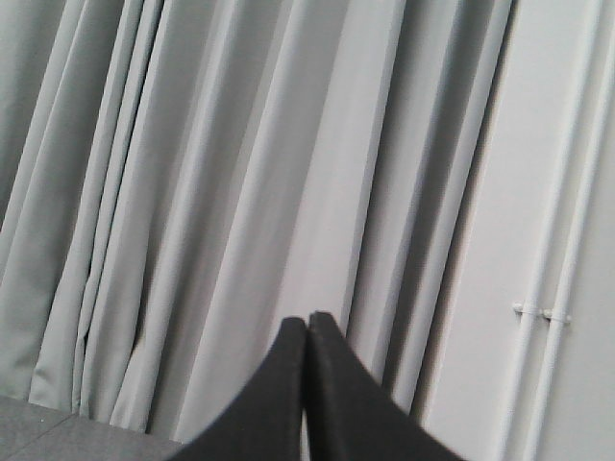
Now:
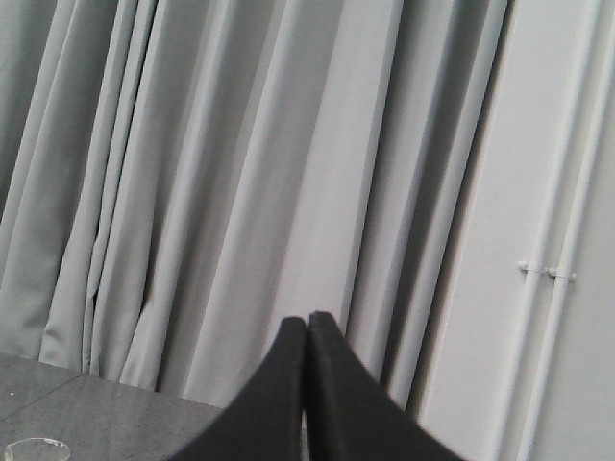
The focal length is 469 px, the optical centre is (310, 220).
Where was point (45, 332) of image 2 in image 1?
[35, 372]
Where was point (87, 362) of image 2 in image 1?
[77, 403]
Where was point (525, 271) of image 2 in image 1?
[519, 313]
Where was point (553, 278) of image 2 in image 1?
[549, 320]
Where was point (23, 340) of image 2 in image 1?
[12, 382]
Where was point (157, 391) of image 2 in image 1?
[148, 432]
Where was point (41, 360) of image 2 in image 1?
[31, 401]
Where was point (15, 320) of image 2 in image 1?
[5, 361]
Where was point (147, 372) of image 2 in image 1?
[137, 415]
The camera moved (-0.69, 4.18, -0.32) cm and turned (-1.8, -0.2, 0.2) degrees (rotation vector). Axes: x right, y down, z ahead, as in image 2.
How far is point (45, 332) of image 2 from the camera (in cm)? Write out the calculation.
Match in image 1: (35, 372)
Lens distortion: small
Without the rotation = (35, 372) rotated by (1.8, 0.2, -0.2) degrees = (40, 357)
Disparity in y = 357 - 332 = 25 px
Pixels from centre = 357 - 220 = 137 px
Depth = (focal length × move down - pixels from centre × move ahead) / disparity = (469 × 4.18 - 137 × (-0.32)) / 25 = (1960.42 - (-43.84)) / 25 = 2004.26 / 25 = 80.2 cm
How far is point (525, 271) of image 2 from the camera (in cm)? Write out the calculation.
Match in image 1: (519, 313)
Lens distortion: small
Without the rotation = (519, 313) rotated by (1.8, 0.2, -0.2) degrees = (520, 297)
Disparity in y = 297 - 271 = 26 px
Pixels from centre = 297 - 220 = 77 px
Depth = (focal length × move down - pixels from centre × move ahead) / disparity = (469 × 4.18 - 77 × (-0.32)) / 26 = (1960.42 - (-24.64)) / 26 = 1985.06 / 26 = 76.3 cm
